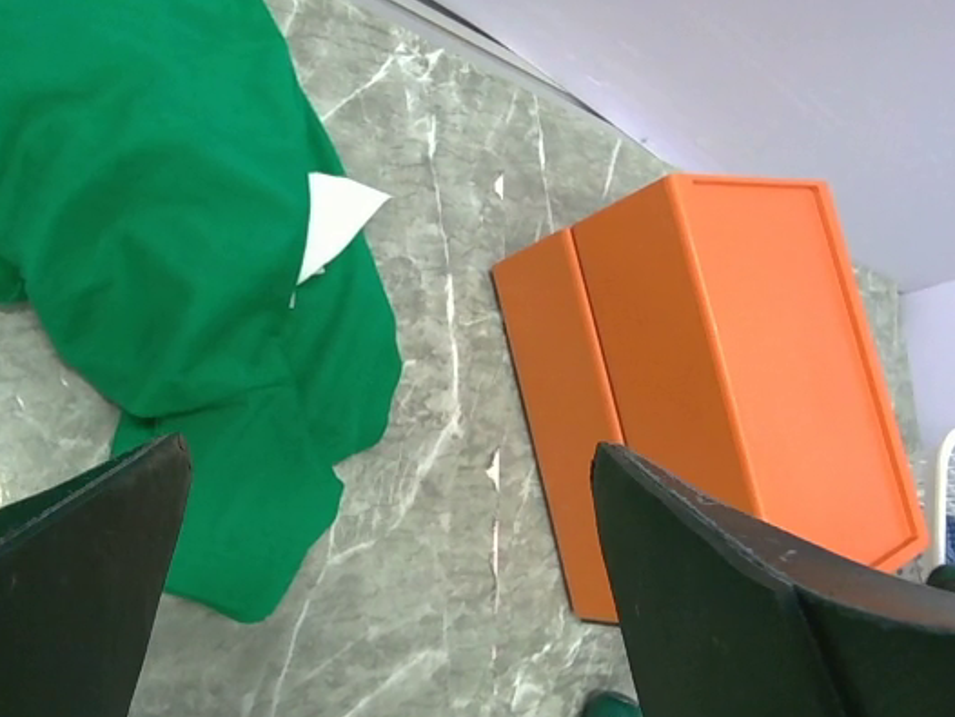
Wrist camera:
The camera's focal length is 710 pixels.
In the picture, is moving to the green cloth at (89, 89) from the centre a move away from or towards the right edge? away from
Suppose the green cloth at (89, 89) gets nudged to the left in the picture; would it end up more centred? no
